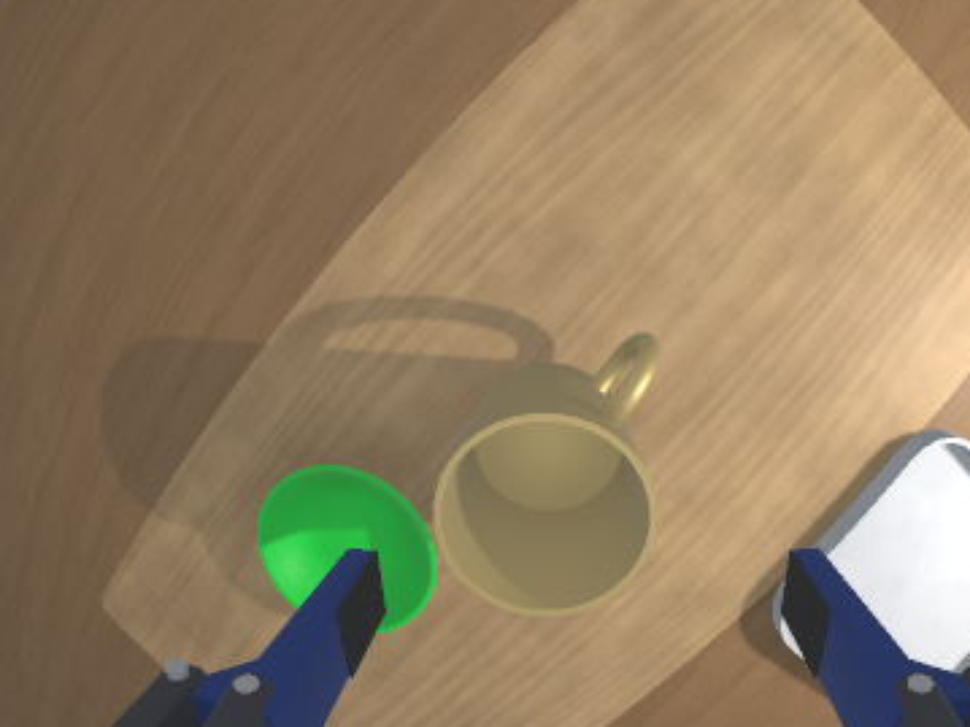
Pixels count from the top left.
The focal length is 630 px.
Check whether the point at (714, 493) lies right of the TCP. Yes
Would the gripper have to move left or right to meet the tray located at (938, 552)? Right, as far as I can tell.
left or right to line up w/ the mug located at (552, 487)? Left, as far as I can tell.
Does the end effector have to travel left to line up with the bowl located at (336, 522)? Yes
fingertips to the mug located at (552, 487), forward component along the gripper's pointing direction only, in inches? 7.3 inches in the pointing direction.
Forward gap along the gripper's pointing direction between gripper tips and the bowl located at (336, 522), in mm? 180 millimetres.
